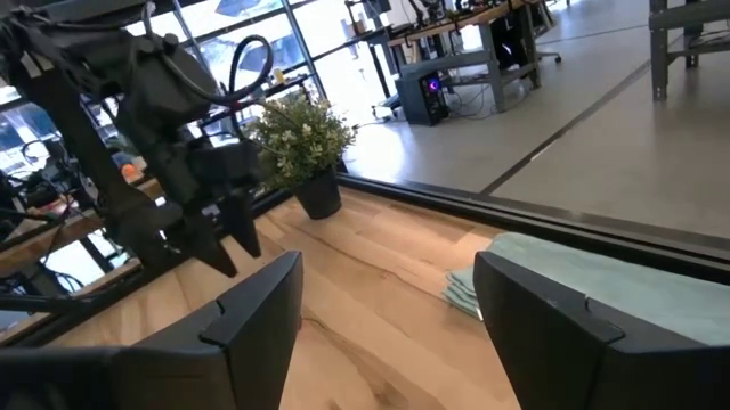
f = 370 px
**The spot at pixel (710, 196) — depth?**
142.1 centimeters

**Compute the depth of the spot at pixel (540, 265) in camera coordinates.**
38.1 centimeters

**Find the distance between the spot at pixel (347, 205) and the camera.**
65.4 centimeters

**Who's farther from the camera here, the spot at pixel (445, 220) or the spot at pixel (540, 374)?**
the spot at pixel (445, 220)

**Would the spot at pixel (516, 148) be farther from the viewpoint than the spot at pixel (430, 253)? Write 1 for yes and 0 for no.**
1

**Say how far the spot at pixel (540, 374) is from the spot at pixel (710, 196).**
187.3 centimeters

